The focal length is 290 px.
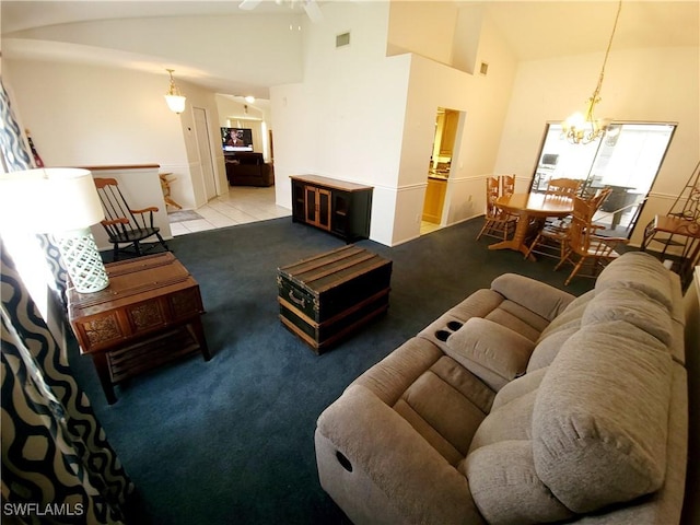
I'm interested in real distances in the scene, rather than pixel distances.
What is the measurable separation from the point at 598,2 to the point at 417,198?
328cm

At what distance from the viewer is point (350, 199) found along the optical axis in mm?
4230

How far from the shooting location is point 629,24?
155 inches

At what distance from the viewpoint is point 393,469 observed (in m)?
0.91

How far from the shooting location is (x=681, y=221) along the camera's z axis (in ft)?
12.3

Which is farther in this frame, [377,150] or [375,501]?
[377,150]

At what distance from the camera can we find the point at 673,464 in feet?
2.23

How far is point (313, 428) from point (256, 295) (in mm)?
1625

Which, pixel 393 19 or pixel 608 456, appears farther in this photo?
pixel 393 19

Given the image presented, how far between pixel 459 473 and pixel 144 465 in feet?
5.08

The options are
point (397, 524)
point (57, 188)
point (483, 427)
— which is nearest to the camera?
point (397, 524)

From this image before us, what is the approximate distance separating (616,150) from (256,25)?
21.4 ft

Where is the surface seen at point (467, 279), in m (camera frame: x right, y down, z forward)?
(1.46, 0.21, 3.56)

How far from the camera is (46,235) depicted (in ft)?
7.46

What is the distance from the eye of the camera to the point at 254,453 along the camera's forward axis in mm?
1546

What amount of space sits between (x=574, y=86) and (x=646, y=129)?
134cm

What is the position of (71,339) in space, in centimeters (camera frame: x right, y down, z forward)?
(-220, 61, 227)

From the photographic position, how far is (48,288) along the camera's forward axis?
226cm

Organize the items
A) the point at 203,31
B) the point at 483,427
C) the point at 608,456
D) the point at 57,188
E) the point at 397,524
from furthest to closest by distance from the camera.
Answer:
the point at 203,31, the point at 57,188, the point at 483,427, the point at 397,524, the point at 608,456

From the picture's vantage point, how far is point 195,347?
211 cm

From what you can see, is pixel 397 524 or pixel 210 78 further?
pixel 210 78

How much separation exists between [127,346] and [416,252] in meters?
3.50

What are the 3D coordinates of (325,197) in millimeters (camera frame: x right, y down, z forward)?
(-388, -1026, 4531)
